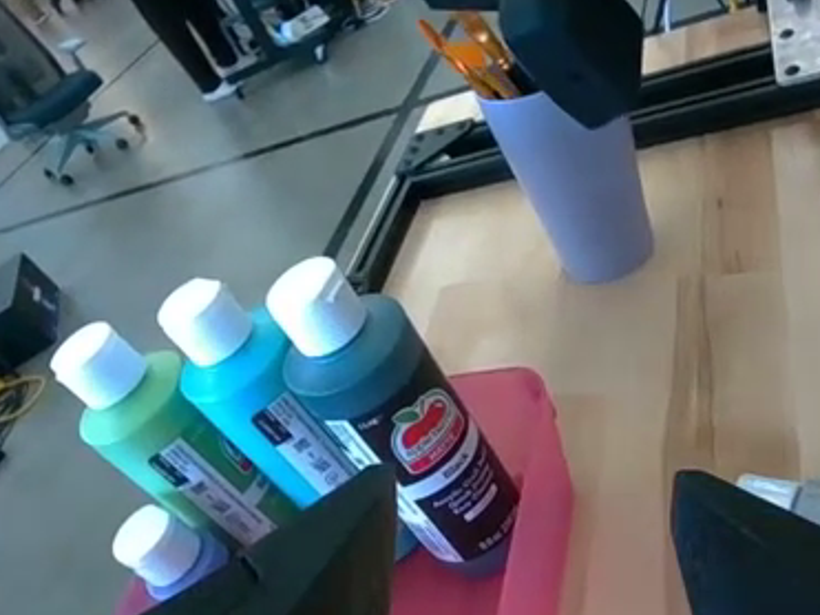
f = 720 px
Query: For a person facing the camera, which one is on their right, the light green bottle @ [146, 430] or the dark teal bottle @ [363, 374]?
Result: The light green bottle.
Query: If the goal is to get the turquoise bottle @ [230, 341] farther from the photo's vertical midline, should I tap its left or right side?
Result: Right.
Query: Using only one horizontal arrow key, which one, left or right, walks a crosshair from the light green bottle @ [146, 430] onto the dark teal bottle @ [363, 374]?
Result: Right.
